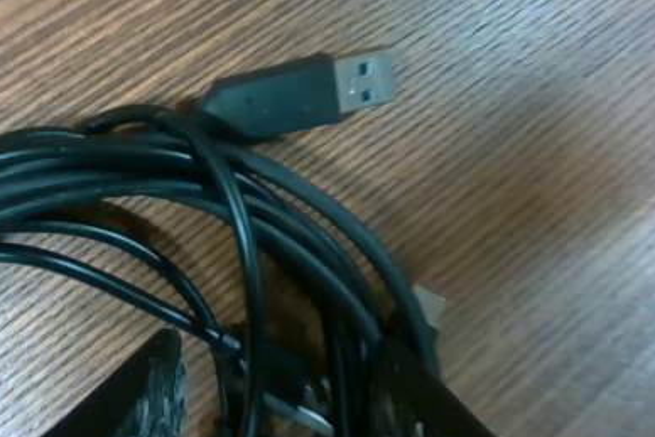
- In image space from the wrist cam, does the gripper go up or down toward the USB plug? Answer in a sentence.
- Shift up, then it points at the USB plug.
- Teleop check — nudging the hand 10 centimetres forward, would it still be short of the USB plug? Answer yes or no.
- No.
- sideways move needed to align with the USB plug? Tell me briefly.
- Close to 0.4 centimetres right.
